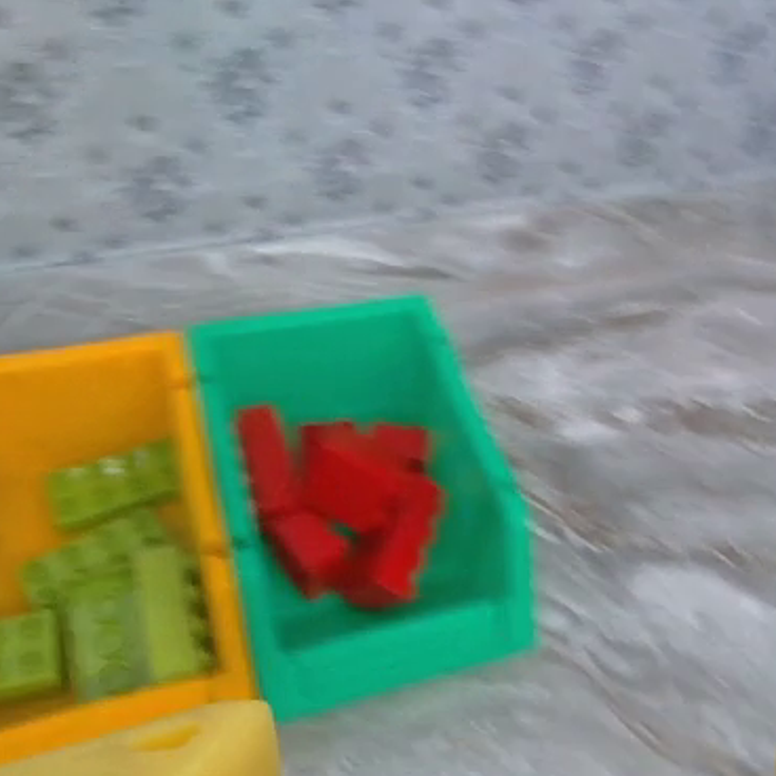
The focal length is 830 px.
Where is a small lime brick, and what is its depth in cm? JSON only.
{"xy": [13, 650], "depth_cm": 34.2}
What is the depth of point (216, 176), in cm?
52.1
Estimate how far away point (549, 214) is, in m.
0.610
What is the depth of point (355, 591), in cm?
38.3
